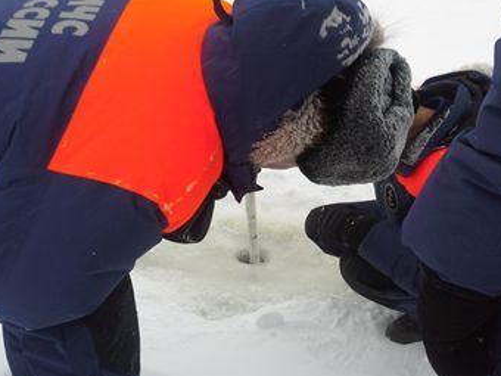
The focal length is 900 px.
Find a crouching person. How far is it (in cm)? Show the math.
Position in the image: (392, 201)
Endpoints: (357, 292), (448, 74)
Apparent size = √((448 − 357)² + (292 − 74)²) = 236 px
Actual size ≈ 64.4 cm
Depth = focal length × actual size ÷ apparent size = 900 × 64.4 ÷ 236 = 245.6 cm
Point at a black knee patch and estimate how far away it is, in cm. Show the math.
Position in the image: (117, 331)
Endpoints: (118, 373), (123, 279)
Apparent size = √((123 − 118)² + (373 − 279)²) = 94 px
Actual size ≈ 18.9 cm
Depth = focal length × actual size ÷ apparent size = 900 × 18.9 ÷ 94 = 181.0 cm
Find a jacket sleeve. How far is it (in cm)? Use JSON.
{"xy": [53, 246], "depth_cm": 146.7}
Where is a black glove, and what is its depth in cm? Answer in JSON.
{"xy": [456, 332], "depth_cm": 154.7}
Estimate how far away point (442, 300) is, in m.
1.508
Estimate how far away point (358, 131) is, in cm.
166.0
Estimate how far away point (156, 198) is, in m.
1.491
